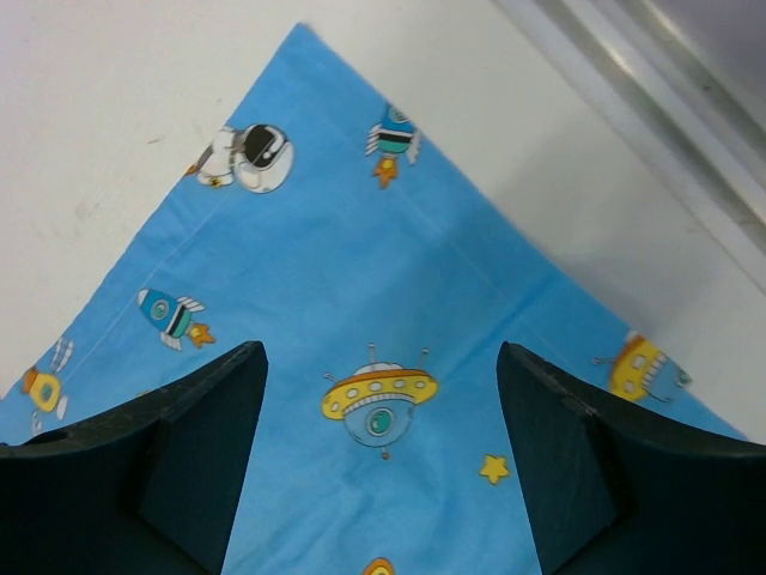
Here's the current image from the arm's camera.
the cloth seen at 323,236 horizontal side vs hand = Left
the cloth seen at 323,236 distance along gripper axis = 4 in
